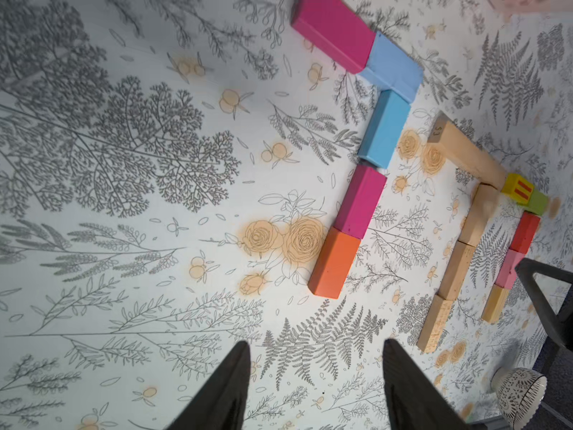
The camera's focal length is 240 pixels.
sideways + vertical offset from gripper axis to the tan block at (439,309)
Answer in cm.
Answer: 16.9 centimeters to the right; 16.5 centimeters down.
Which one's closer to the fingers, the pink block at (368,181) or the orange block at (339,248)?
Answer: The orange block.
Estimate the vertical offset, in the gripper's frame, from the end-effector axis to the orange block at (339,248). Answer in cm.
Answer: 3.8 centimeters down.
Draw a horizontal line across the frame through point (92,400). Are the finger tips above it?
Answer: Yes.
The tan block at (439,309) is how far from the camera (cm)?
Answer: About 32.2 centimeters.
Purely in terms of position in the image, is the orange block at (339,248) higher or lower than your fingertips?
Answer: Higher.
